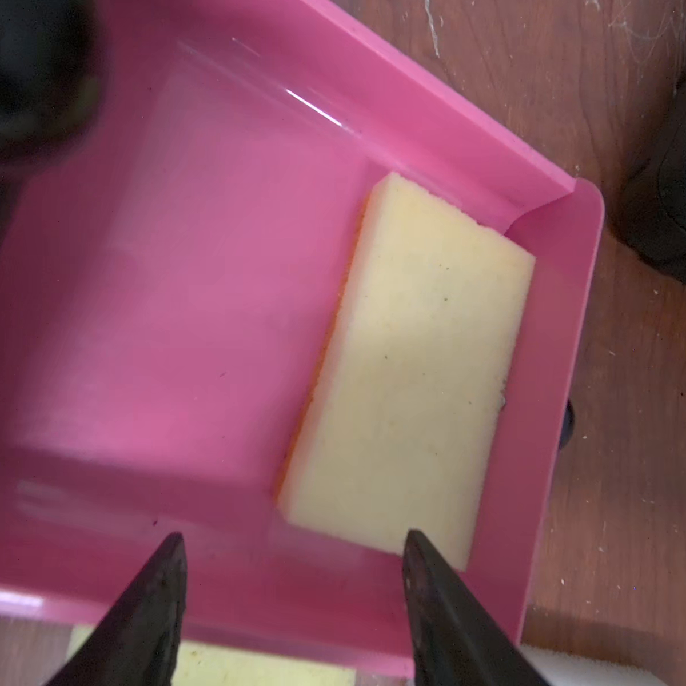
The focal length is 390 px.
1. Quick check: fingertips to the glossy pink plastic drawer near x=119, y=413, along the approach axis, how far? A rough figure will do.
around 3cm
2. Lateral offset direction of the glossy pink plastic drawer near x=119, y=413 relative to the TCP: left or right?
left
